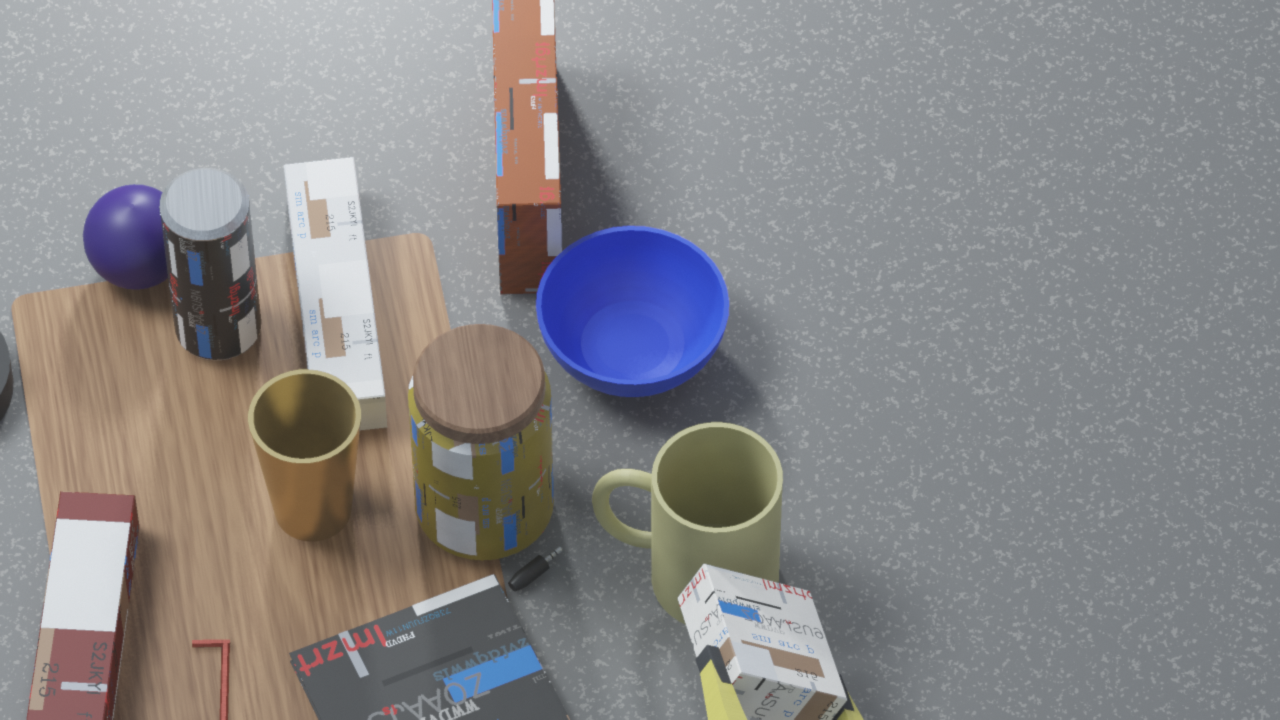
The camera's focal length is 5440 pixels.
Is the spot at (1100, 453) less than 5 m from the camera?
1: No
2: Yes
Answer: 2: Yes
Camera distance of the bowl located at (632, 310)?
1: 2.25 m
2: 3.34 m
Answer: 2: 3.34 m
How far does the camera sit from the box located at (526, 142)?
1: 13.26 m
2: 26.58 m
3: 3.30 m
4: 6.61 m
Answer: 3: 3.30 m
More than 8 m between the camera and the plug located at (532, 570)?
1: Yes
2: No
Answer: 2: No
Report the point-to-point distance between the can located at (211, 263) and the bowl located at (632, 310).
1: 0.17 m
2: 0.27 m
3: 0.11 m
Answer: 2: 0.27 m
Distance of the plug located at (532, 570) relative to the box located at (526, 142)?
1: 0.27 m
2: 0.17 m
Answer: 1: 0.27 m
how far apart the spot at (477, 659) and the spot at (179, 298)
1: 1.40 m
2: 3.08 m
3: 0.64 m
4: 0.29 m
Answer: 4: 0.29 m
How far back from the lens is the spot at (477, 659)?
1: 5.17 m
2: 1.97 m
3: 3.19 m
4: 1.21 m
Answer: 3: 3.19 m
